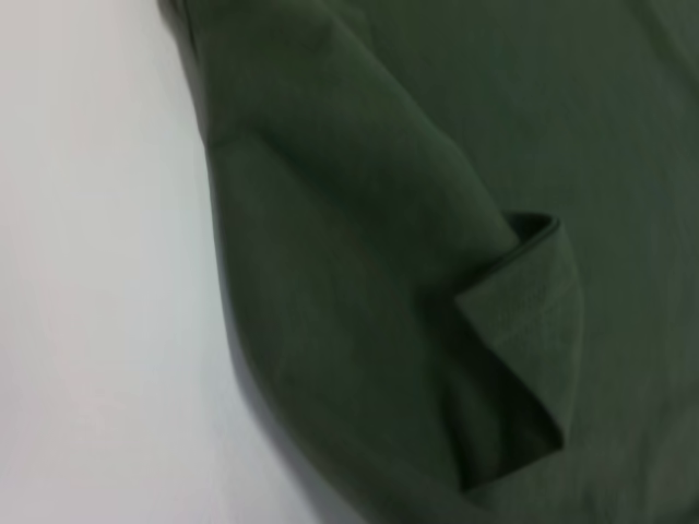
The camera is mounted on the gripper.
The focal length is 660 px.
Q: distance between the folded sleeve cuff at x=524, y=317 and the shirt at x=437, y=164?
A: The folded sleeve cuff at x=524, y=317 and the shirt at x=437, y=164 are 55 millimeters apart.
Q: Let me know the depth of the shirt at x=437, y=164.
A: Along the camera's viewing axis, the shirt at x=437, y=164 is 207 millimeters out.
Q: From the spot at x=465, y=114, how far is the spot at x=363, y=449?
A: The spot at x=363, y=449 lies at a distance from the spot at x=465, y=114 of about 148 millimeters.
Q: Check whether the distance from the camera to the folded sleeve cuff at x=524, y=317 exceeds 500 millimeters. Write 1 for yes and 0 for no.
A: 0
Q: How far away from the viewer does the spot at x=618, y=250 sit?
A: The depth at the spot at x=618, y=250 is 311 millimeters.
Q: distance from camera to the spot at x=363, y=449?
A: The range from the camera to the spot at x=363, y=449 is 200 millimeters.
